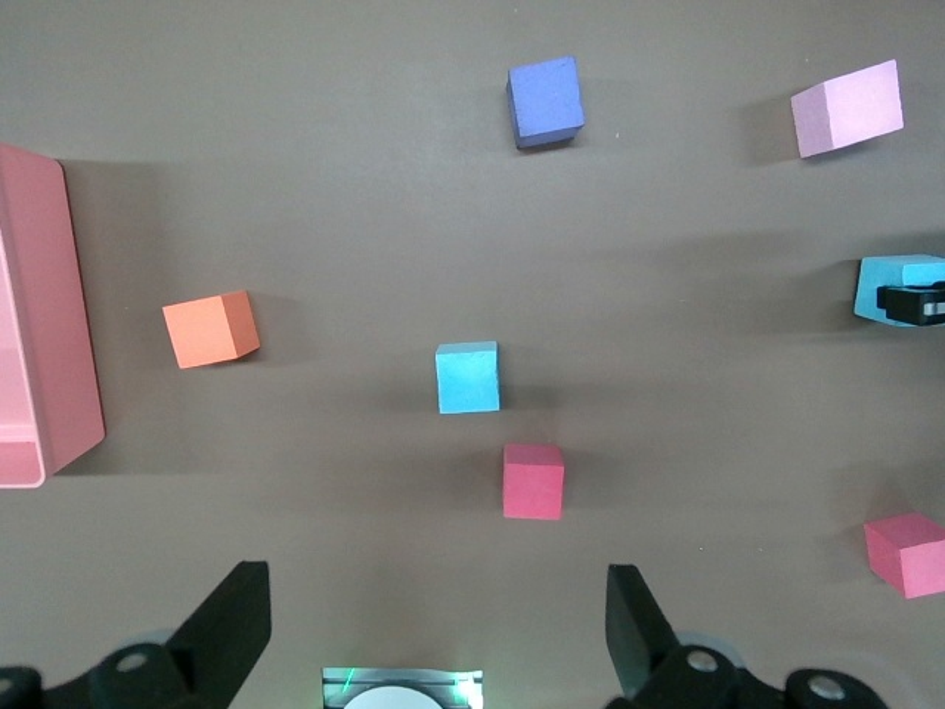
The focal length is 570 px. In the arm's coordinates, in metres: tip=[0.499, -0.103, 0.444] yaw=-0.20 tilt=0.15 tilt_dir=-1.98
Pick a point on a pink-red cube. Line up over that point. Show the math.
Pink-red cube: pixel (533, 468)
Going straight down, the gripper lands at: (479, 321)
Error right in the picture ≈ 0.052 m
Error up in the picture ≈ -0.137 m
Picture right, in the arm's axes = (cos(yaw), sin(yaw)) = (cos(-0.20), sin(-0.20)) = (0.980, -0.199)
Picture up, in the arm's axes = (-sin(yaw), cos(yaw)) = (0.199, 0.980)
Move = error right * picture right + error up * picture up = 0.052 * (0.980, -0.199) + (-0.137) * (0.199, 0.980) = (0.024, -0.145) m
New position = tip + move = (0.499, -0.103) + (0.024, -0.145) = (0.523, -0.248) m
Distance to move = sqrt(0.024^2 + (-0.145)^2) = 0.147 m
Lined up already (within 0.02 m)? 0.147 >= 0.02, so no
